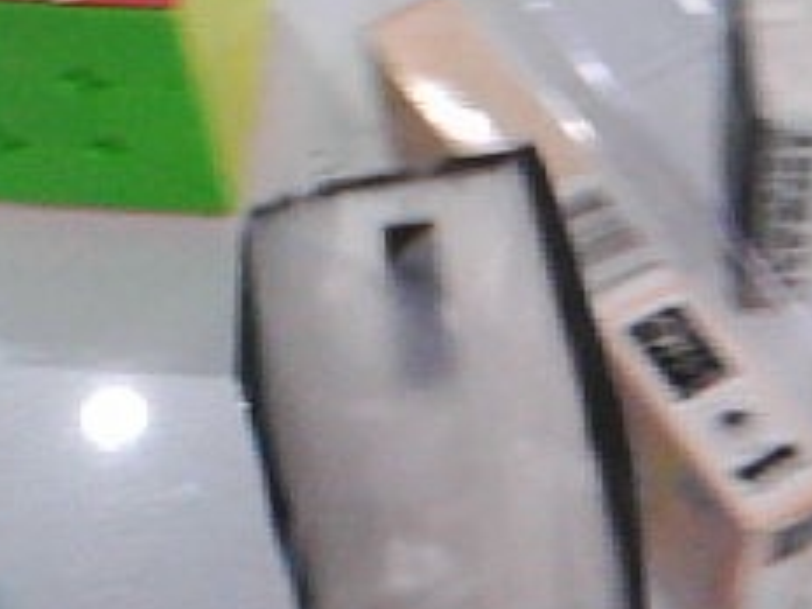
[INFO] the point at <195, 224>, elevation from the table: 0.000 m.
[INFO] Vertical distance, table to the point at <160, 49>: 0.075 m.
